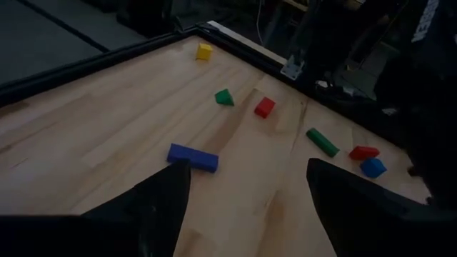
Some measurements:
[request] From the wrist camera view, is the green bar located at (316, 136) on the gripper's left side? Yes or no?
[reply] No.
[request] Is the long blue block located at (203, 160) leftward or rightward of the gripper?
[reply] left
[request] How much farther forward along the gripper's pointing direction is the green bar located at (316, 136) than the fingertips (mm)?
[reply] 375
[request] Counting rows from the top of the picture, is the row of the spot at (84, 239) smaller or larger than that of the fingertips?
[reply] Larger.
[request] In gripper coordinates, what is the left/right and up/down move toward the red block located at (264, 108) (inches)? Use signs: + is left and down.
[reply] [-2.5, 2.9]
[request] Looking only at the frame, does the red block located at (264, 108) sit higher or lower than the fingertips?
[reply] Higher.
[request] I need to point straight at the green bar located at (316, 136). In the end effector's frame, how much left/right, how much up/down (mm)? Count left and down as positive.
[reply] [-178, 130]
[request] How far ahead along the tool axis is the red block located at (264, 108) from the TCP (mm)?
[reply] 402
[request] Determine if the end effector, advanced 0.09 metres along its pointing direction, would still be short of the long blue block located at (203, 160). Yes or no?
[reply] Yes.
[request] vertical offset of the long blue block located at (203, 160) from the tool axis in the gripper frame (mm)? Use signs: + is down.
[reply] 104
